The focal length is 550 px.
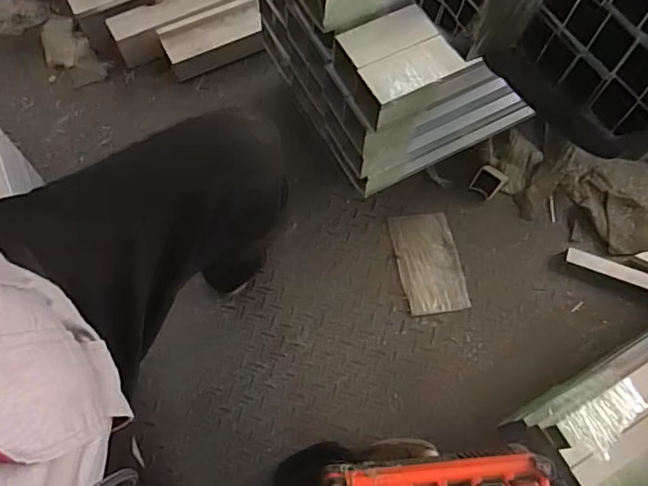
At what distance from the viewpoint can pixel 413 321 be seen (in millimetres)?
1003

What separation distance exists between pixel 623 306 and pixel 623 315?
0.052 ft

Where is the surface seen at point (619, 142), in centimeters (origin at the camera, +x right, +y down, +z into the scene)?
(23.3, -7.9, 43.7)

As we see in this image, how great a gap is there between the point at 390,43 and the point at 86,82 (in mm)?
719

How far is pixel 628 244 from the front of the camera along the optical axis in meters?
1.05

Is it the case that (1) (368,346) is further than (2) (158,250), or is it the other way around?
(1) (368,346)

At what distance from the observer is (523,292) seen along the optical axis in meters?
1.02

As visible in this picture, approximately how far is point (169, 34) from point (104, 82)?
0.576 ft

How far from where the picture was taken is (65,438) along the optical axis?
10.34 inches

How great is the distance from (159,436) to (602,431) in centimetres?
65.6

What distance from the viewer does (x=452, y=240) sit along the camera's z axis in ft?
3.48

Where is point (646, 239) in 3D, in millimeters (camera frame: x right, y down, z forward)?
(614, -7, 1056)

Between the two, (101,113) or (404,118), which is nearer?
(404,118)

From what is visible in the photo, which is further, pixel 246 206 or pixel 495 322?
pixel 495 322

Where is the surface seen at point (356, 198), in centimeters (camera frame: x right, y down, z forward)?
(6.3, -8.7, 107.7)

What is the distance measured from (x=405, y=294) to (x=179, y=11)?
758 mm

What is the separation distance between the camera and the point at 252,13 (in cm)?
116.1

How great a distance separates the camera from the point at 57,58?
1196mm

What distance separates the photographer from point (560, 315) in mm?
1008

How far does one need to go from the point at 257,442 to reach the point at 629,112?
74.6cm

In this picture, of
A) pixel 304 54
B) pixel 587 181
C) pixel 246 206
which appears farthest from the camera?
pixel 587 181

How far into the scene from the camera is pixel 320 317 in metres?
1.01

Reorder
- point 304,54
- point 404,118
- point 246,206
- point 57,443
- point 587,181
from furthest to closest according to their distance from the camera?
point 587,181 > point 304,54 > point 404,118 > point 246,206 > point 57,443
